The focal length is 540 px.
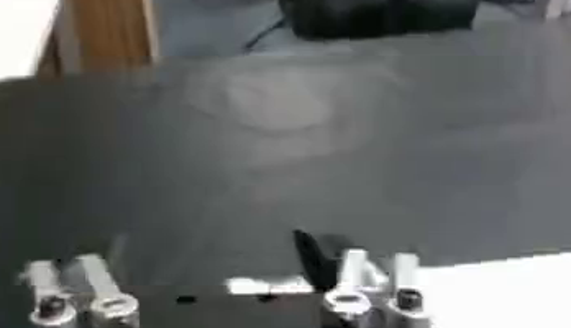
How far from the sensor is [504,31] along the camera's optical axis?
542 millimetres

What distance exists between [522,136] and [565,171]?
0.040 meters

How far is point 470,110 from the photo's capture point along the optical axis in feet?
1.402

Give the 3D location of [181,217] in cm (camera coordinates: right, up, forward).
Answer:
(-6.4, -3.2, 32.6)

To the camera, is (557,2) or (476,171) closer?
(476,171)

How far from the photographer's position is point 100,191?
344 millimetres

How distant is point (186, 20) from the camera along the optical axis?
284.3 centimetres

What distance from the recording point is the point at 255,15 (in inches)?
112.19

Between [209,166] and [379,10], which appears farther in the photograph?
[379,10]

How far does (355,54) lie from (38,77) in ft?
0.965

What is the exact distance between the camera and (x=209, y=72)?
0.479m

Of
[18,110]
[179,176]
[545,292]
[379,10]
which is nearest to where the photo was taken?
[545,292]

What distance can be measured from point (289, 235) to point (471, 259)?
0.308 feet

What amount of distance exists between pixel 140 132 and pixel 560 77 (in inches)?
13.17

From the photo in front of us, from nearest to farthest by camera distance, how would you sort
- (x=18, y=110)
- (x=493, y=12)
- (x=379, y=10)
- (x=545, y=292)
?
(x=545, y=292), (x=18, y=110), (x=379, y=10), (x=493, y=12)

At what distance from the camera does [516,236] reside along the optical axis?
1.052 feet

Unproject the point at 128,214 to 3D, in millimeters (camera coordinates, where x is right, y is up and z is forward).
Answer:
(-97, -31, 327)

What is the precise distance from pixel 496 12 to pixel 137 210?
2.731 m

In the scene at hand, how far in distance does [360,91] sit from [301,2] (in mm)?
1271

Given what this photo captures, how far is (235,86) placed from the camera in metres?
0.459

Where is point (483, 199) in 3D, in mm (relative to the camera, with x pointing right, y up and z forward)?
(113, -19, 346)

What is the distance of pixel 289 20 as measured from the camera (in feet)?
5.639

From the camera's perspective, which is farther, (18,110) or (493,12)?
(493,12)
